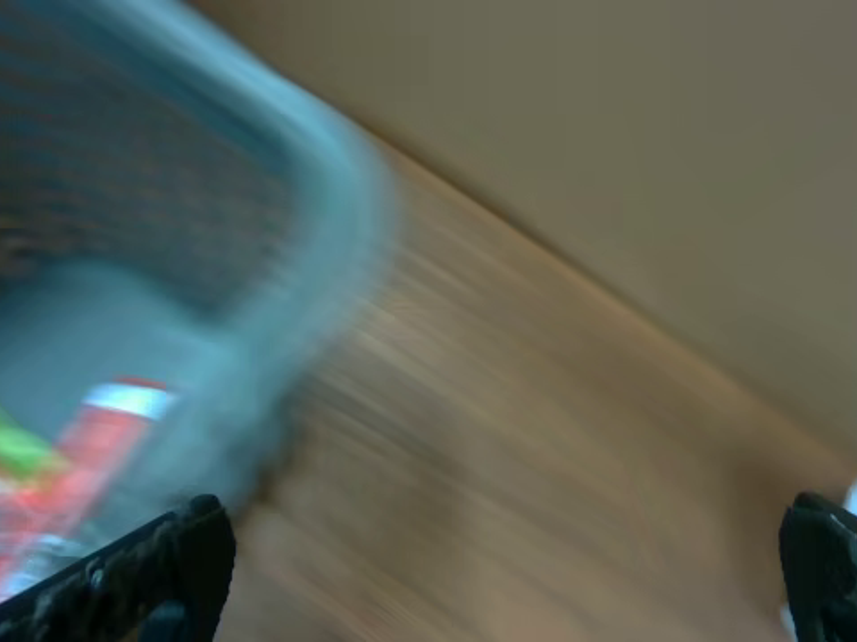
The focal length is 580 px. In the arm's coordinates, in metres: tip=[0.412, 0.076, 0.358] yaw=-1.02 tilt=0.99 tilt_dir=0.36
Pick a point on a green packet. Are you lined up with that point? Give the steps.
Green packet: at (11, 448)
Going straight down, the gripper lands at: (366, 614)
Error right in the image: about -0.235 m
Error up in the image: about 0.088 m
Image right, in the arm's axes = (cos(yaw), sin(yaw)) = (cos(-1.02), sin(-1.02)) = (0.523, -0.852)
Image up, in the arm's axes = (-sin(yaw), cos(yaw)) = (0.852, 0.523)
Move = error right * image right + error up * image up = -0.235 * (0.523, -0.852) + 0.088 * (0.852, 0.523) = (-0.048, 0.246) m
New position = tip + move = (0.412, 0.076) + (-0.048, 0.246) = (0.364, 0.322) m
Length of the move = sqrt((-0.048)^2 + 0.246^2) = 0.251 m
Lined up (within 0.02 m)? 0.251 >= 0.02, so no
